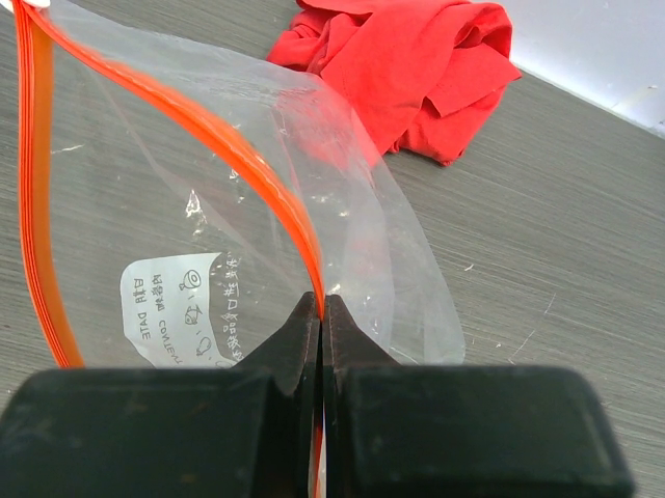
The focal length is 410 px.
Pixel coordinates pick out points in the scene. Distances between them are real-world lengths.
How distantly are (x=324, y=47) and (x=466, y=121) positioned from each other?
0.14m

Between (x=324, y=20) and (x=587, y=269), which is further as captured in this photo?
(x=587, y=269)

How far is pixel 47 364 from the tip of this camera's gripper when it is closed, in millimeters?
199

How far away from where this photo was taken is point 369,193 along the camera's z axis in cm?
34.7

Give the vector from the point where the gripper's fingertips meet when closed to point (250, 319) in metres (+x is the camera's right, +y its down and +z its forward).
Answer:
(-0.053, 0.029, 0.144)

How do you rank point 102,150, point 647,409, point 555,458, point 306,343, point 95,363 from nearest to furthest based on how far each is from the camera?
point 555,458 < point 306,343 < point 95,363 < point 102,150 < point 647,409

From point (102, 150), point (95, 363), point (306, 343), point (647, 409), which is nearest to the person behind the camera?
point (306, 343)

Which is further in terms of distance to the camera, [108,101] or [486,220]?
[486,220]

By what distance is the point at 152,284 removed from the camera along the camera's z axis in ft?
0.92

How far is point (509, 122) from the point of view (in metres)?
0.47

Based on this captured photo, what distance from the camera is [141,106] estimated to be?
0.33m

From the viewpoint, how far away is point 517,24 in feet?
1.64

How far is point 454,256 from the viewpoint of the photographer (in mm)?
372

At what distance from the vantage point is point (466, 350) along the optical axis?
340 mm

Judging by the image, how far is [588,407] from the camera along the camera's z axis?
3.3 centimetres

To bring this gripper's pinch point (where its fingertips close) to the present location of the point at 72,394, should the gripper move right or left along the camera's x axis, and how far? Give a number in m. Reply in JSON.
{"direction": "left", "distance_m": 0.019}

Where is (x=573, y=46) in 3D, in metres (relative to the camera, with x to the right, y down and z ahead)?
(0.312, -0.263, 0.512)

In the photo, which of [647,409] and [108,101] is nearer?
[108,101]

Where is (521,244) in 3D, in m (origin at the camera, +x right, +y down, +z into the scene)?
(0.193, -0.009, 0.404)

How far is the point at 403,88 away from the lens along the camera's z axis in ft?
1.09

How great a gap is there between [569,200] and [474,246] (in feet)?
0.52

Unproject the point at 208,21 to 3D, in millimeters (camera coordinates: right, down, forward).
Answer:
(-113, -221, 384)

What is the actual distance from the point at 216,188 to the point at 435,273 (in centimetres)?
19.8

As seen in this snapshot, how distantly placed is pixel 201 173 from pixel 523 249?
310mm

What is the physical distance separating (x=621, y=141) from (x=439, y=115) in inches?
13.13

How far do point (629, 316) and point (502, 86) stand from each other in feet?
0.88

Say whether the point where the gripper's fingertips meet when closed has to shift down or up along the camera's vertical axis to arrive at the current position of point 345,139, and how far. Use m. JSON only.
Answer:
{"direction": "up", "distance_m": 0.114}
